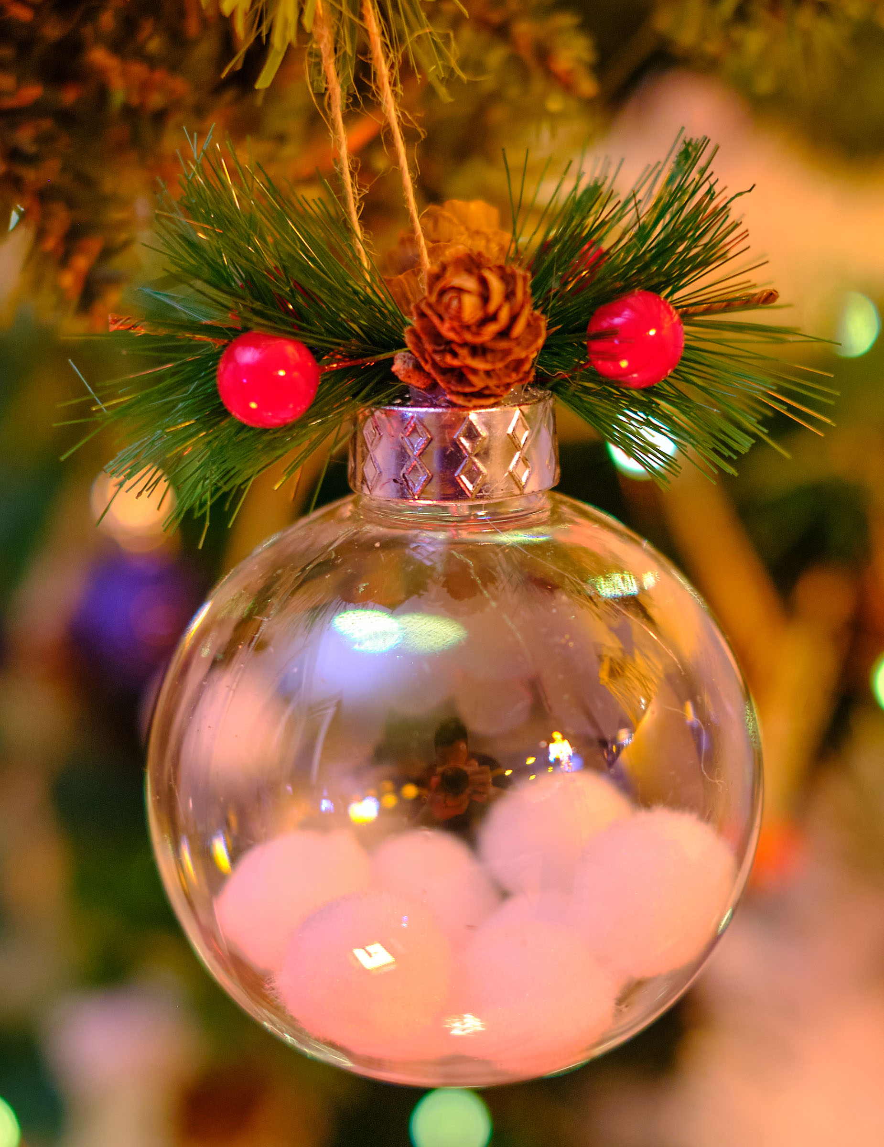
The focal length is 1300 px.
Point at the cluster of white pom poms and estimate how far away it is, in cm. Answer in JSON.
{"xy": [472, 938], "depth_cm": 16.1}
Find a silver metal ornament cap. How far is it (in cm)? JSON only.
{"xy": [455, 451], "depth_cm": 17.2}
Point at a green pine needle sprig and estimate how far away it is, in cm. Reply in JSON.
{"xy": [365, 328], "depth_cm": 17.1}
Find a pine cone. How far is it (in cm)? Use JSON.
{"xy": [472, 330], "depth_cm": 15.8}
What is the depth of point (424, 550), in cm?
17.2
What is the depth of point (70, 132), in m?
0.222
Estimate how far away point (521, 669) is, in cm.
16.3
